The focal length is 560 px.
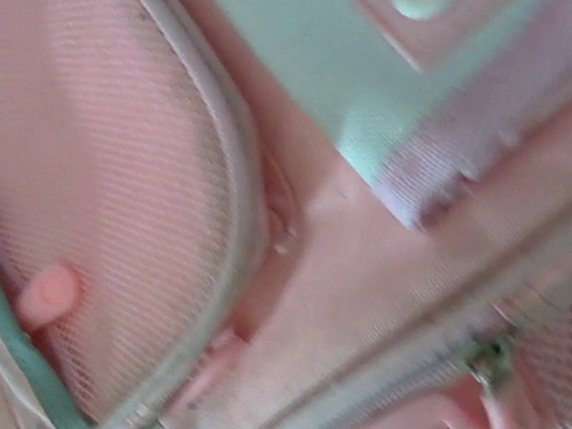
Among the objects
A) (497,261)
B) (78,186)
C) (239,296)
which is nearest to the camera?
(497,261)

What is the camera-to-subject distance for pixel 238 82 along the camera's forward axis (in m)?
0.13

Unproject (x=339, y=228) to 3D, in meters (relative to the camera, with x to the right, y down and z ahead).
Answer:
(0.012, 0.003, 0.127)

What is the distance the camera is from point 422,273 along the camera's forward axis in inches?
4.46

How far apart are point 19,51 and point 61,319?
8.2 cm

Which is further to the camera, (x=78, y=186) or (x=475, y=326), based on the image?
(x=78, y=186)

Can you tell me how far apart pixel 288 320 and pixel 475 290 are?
46 millimetres

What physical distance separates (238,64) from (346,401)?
82mm

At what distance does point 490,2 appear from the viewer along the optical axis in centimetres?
10.0

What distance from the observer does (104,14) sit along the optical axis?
149mm

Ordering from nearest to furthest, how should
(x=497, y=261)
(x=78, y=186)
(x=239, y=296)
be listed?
1. (x=497, y=261)
2. (x=239, y=296)
3. (x=78, y=186)

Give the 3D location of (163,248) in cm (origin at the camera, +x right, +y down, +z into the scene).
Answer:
(-3.0, 0.9, 13.8)

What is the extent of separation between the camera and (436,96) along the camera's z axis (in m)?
0.10

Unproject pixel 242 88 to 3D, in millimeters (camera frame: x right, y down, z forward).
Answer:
(-10, -29, 134)

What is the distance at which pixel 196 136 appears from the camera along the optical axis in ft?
0.43

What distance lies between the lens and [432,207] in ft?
0.36

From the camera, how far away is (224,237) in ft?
0.42

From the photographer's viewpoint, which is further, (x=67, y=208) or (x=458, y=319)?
(x=67, y=208)

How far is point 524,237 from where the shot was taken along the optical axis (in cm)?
10.4

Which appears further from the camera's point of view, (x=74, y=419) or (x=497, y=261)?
(x=74, y=419)

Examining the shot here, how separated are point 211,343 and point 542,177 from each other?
0.08 m

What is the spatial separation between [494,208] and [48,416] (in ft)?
0.42
